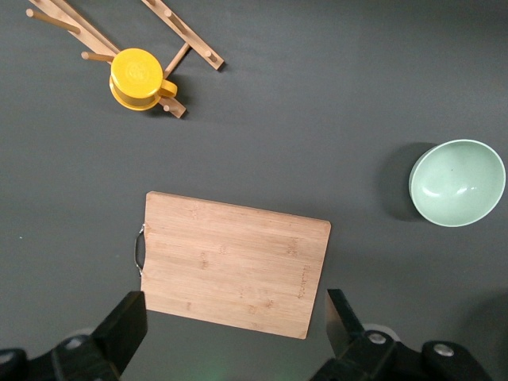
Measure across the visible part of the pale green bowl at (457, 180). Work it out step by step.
True span ≈ 13.0 cm
Opposite edges: (444, 143), (471, 223)
Span in the image = √((471 - 444)² + (223 - 143)²) = 84 px
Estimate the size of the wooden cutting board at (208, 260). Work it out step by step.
True span ≈ 32.6 cm
Opposite edges: (145, 249), (318, 280)
Span in the image = √((318 - 145)² + (280 - 249)²) = 176 px
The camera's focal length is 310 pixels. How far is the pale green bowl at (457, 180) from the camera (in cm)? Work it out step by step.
Distance = focal length · true span / span in the image = 310 · 13.0 / 84 = 48.0 cm
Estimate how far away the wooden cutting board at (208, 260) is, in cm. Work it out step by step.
Distance = focal length · true span / span in the image = 310 · 32.6 / 176 = 57.4 cm
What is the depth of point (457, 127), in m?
0.490
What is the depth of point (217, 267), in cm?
56.9
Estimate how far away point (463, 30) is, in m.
0.459
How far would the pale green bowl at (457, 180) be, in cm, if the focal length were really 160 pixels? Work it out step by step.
Distance = focal length · true span / span in the image = 160 · 13.0 / 84 = 24.8 cm
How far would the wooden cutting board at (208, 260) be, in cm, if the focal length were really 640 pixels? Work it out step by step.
Distance = focal length · true span / span in the image = 640 · 32.6 / 176 = 118.5 cm
